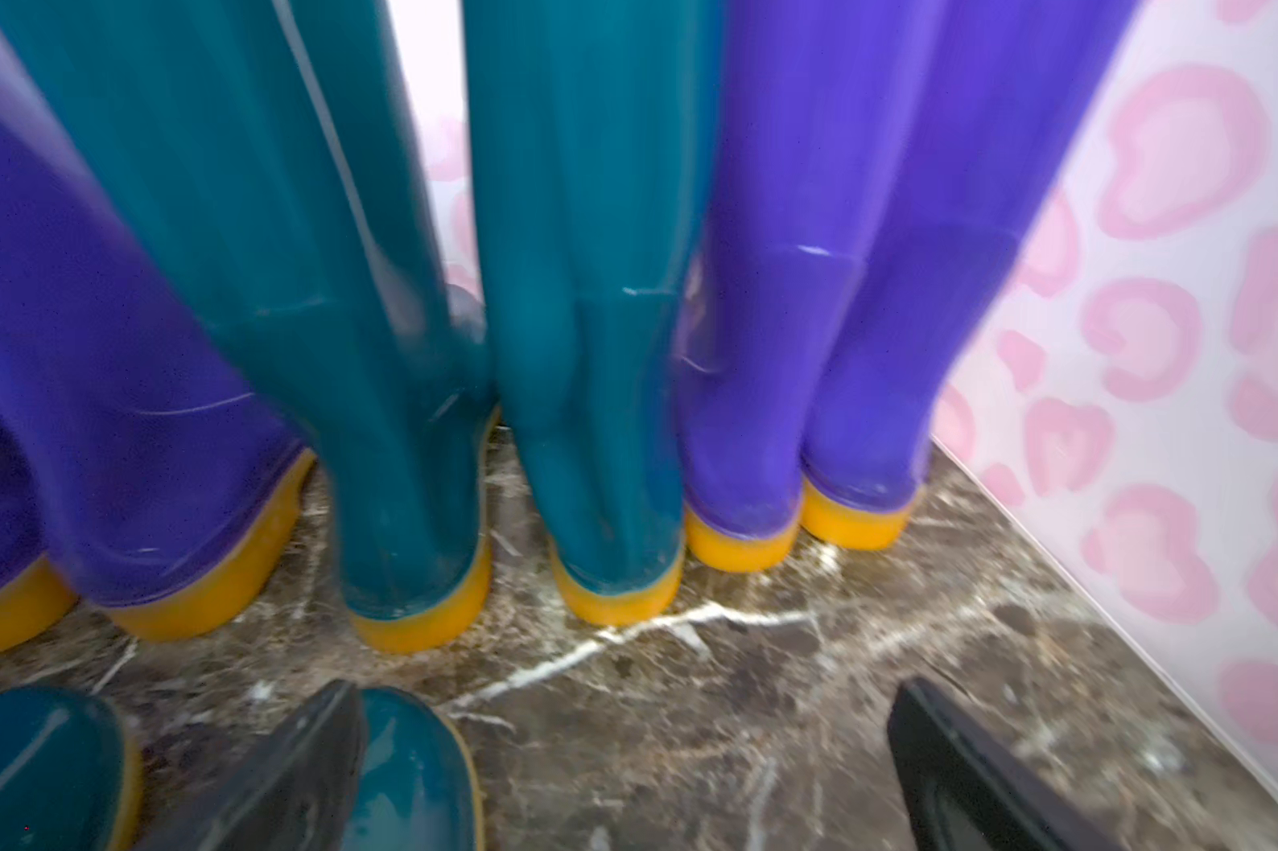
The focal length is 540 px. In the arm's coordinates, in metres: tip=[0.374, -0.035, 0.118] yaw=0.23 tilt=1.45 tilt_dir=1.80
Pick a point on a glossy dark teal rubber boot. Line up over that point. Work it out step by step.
Glossy dark teal rubber boot: pixel (10, 799)
Going straight down, the gripper lands: below the image
Gap right in the image ≈ -0.168 m
Gap up in the image ≈ 0.015 m
Image right, in the arm's axes = (cos(yaw), sin(yaw)) = (cos(0.23), sin(0.23)) = (0.974, 0.228)
Image up, in the arm's axes = (-sin(yaw), cos(yaw)) = (-0.228, 0.974)
Move = gap right × image right + gap up × image up = -0.168 × (0.974, 0.228) + 0.015 × (-0.228, 0.974) = (-0.167, -0.024) m
Goal = tip + move = (0.374, -0.035) + (-0.167, -0.024) = (0.207, -0.059) m
Distance to move = √((-0.167)² + (-0.024)²) = 0.169 m
Already lined up (within 0.02 m)? 0.169 ≥ 0.02, so no
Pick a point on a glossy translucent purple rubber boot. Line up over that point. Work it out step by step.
Glossy translucent purple rubber boot: pixel (14, 270)
Going straight down, the gripper lands: below the image
Gap right in the image ≈ -0.159 m
Gap up in the image ≈ 0.083 m
Image right, in the arm's axes = (cos(yaw), sin(yaw)) = (cos(0.23), sin(0.23)) = (0.974, 0.228)
Image up, in the arm's axes = (-sin(yaw), cos(yaw)) = (-0.228, 0.974)
Move = gap right × image right + gap up × image up = -0.159 × (0.974, 0.228) + 0.083 × (-0.228, 0.974) = (-0.174, 0.045) m
Goal = tip + move = (0.374, -0.035) + (-0.174, 0.045) = (0.200, 0.010) m
Distance to move = √((-0.174)² + 0.045²) = 0.180 m
Already lined up (within 0.02 m)? 0.180 ≥ 0.02, so no
